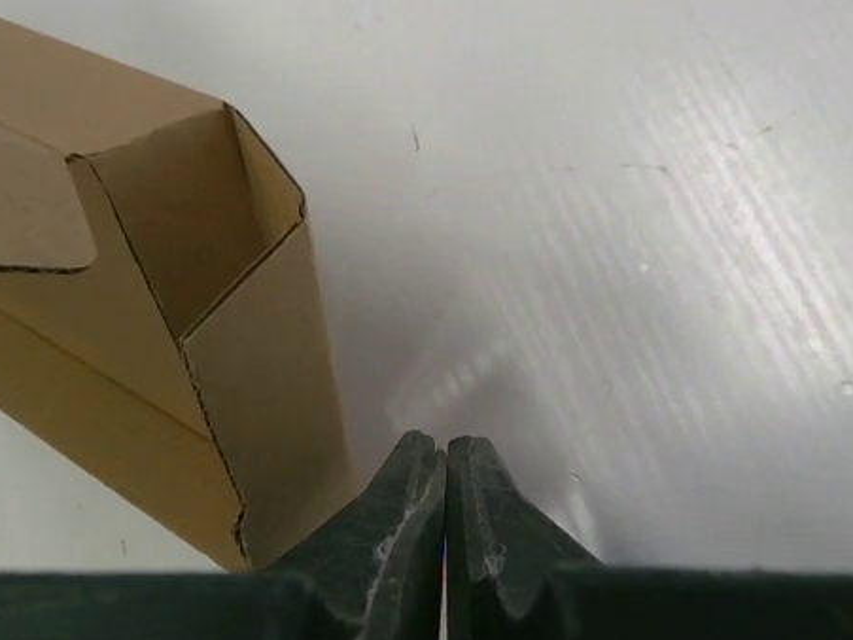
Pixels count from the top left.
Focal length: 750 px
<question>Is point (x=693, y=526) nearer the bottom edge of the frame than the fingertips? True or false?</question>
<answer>true</answer>
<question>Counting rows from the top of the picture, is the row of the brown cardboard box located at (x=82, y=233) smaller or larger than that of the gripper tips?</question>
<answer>smaller</answer>
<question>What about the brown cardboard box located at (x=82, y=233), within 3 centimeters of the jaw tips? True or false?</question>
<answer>false</answer>
